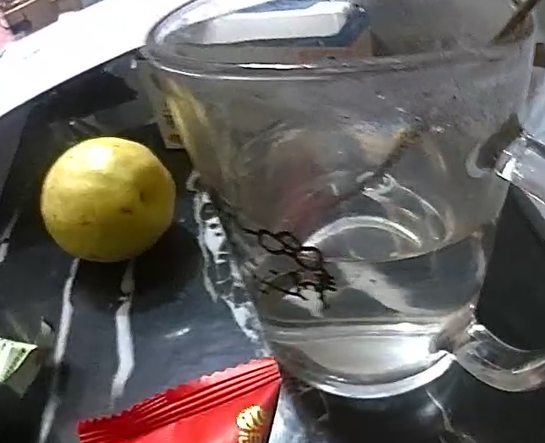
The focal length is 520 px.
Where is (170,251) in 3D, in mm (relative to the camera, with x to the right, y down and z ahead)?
(-45, 13, 229)

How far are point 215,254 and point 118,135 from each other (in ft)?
0.521

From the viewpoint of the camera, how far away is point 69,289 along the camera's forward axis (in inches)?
8.76

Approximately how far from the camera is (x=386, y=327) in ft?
0.408

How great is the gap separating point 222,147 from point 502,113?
0.054m

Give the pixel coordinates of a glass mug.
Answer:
(345, 169)

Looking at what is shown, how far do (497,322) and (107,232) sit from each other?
151mm

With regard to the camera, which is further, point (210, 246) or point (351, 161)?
point (210, 246)

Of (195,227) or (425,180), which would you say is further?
(195,227)

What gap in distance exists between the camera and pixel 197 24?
131mm

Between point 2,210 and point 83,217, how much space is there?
0.449 ft

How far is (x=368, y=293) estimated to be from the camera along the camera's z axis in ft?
0.381

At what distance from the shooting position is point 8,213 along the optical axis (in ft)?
0.959

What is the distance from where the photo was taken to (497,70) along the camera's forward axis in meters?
0.084

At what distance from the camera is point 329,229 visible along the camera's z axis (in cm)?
10.5

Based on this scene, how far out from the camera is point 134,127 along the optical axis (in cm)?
34.3

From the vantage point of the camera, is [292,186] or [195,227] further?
[195,227]

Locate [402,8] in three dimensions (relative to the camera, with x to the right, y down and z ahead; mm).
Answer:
(37, -60, 134)
